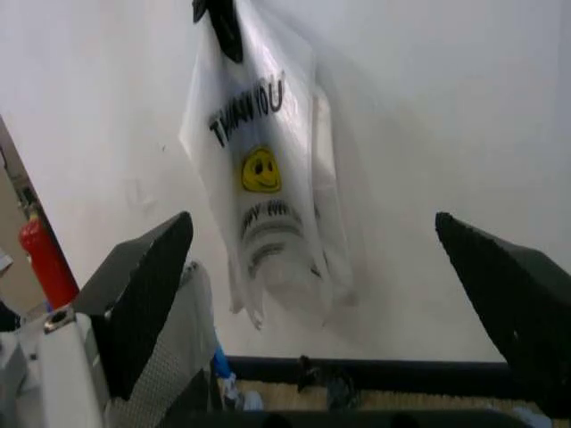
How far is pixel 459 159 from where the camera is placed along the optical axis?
1.297 ft

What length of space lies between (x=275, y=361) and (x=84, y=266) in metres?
0.642

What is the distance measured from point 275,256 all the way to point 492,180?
35.0 centimetres

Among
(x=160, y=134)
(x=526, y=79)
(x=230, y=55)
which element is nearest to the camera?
(x=526, y=79)

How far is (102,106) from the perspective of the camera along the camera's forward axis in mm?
640

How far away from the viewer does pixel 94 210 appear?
0.768 metres

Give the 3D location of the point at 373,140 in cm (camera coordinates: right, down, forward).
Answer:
(13.7, -8.5, 43.2)

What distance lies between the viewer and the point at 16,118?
793mm

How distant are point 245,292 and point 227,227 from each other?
0.096 m

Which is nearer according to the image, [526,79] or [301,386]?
[526,79]

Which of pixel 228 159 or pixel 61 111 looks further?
pixel 61 111

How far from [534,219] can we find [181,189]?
0.603 meters

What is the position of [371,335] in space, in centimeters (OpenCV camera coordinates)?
(16.5, 16.4, 53.0)

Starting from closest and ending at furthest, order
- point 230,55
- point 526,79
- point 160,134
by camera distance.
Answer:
point 526,79
point 230,55
point 160,134

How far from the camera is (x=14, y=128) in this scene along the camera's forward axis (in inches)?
31.97

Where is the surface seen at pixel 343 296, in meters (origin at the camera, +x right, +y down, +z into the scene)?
(0.094, 0.092, 0.444)

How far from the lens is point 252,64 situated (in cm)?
42.1

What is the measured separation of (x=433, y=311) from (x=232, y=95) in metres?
0.425

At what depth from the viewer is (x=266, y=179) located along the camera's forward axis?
1.678 feet

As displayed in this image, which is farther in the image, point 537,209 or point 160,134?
point 160,134

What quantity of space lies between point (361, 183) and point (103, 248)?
718 millimetres

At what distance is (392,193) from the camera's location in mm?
444

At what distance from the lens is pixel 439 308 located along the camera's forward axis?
1.533ft
